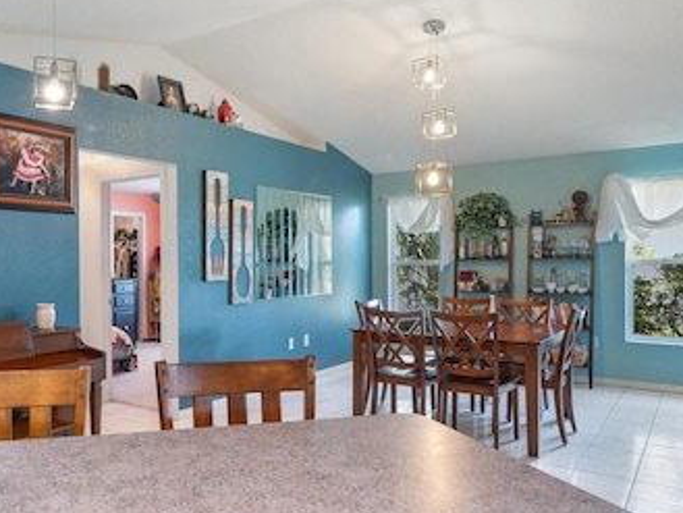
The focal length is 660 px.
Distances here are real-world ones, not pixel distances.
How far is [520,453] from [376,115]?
135 inches

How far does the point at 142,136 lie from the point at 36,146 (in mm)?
974

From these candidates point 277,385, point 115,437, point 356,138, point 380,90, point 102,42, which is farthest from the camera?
point 356,138

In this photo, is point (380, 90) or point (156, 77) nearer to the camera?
point (156, 77)

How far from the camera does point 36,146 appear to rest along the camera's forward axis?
3904 mm

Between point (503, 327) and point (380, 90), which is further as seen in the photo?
point (380, 90)

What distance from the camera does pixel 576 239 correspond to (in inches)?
279

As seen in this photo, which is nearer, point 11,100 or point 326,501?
point 326,501

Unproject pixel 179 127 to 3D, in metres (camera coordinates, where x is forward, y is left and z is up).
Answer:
(5.12, 1.29, 1.02)

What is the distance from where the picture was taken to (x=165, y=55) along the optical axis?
17.0ft

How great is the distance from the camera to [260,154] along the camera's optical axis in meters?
6.14

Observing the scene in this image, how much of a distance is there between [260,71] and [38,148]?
88.7 inches

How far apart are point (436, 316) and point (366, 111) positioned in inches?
100

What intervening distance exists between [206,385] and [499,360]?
3.07m

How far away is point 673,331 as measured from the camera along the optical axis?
22.0 ft

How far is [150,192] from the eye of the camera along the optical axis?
937 cm

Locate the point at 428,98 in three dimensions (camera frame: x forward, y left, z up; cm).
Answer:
(611, -73, 139)

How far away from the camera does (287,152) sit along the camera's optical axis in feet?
21.6

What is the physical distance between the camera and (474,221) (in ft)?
24.6

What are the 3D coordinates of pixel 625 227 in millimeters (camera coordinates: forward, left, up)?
(6814, -2599, 266)

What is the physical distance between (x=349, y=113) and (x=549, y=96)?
5.63ft

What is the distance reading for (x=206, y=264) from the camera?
5377 millimetres

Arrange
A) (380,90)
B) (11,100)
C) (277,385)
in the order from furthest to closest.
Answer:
(380,90) > (11,100) > (277,385)
